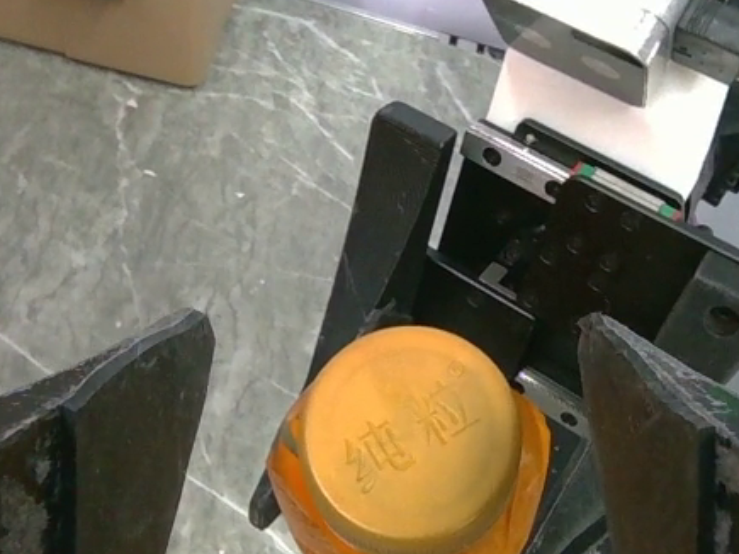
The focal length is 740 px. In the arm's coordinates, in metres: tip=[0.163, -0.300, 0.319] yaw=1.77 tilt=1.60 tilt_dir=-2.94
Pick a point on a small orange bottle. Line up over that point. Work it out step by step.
Small orange bottle: pixel (411, 447)
Spot straight below the gripper: below the image
Gap right in the image ≈ 0.003 m
Gap up in the image ≈ -0.030 m (measured in the arm's xy plane; from this camera angle, the point appears above the landing spot)
Image right, in the arm's axes = (cos(yaw), sin(yaw)) = (cos(1.77), sin(1.77)) = (-0.198, 0.980)
Image up, in the arm's axes = (-sin(yaw), cos(yaw)) = (-0.980, -0.198)
Move = gap right · image right + gap up · image up = 0.003 · (-0.198, 0.980) + (-0.030) · (-0.980, -0.198) = (0.029, 0.009) m
Target = tip + move = (0.163, -0.300) + (0.029, 0.009) = (0.192, -0.291) m
Length of the move = √(0.029² + 0.009²) = 0.030 m
Lined up to begin with (within 0.02 m)? 0.030 ≥ 0.02, so no
